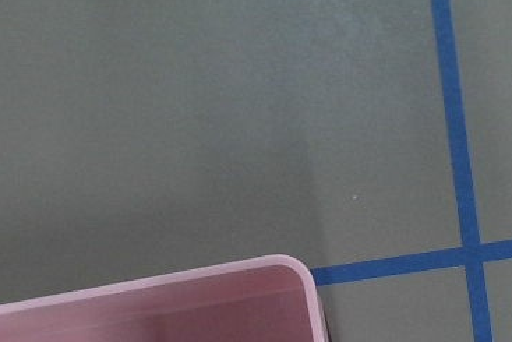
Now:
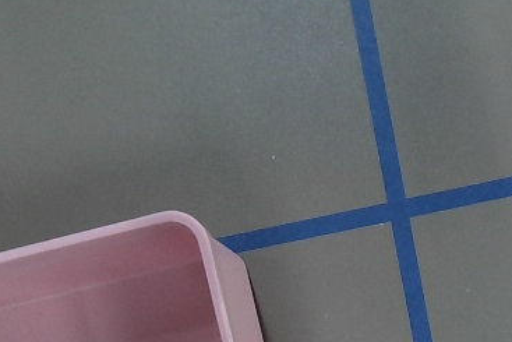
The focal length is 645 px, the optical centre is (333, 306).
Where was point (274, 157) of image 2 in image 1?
[354, 197]
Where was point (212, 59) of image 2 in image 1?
[300, 101]
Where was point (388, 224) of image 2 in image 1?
[461, 267]
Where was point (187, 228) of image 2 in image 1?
[294, 271]
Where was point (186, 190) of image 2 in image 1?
[267, 224]
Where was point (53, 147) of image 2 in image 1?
[142, 175]
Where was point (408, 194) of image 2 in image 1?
[482, 240]
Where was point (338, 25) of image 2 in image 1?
[423, 76]
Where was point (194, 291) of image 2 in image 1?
[270, 321]
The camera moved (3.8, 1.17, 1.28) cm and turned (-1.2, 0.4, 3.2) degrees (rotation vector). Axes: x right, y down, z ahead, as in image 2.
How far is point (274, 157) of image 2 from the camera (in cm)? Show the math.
Match in image 1: (354, 197)
Lens distortion: small
Without the rotation = (354, 197) rotated by (1.2, -0.4, -3.2) degrees = (343, 182)
Shift in x = 343 - 274 = 69 px
Pixels from centre = 343 - 333 = 10 px
Depth = (focal length * move right - pixels from centre * move ahead) / shift = (645 * 3.8 - 10 * 1.28) / 69 = (2451 - 12.8) / 69 = 2438.2 / 69 = 35.3 cm
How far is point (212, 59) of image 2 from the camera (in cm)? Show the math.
Match in image 1: (300, 101)
Lens distortion: small
Without the rotation = (300, 101) rotated by (1.2, -0.4, -3.2) degrees = (283, 88)
Shift in x = 283 - 212 = 71 px
Pixels from centre = 283 - 333 = -50 px
Depth = (focal length * move right - pixels from centre * move ahead) / shift = (645 * 3.8 - (-50) * 1.28) / 71 = (2451 - (-64)) / 71 = 2515 / 71 = 35.4 cm
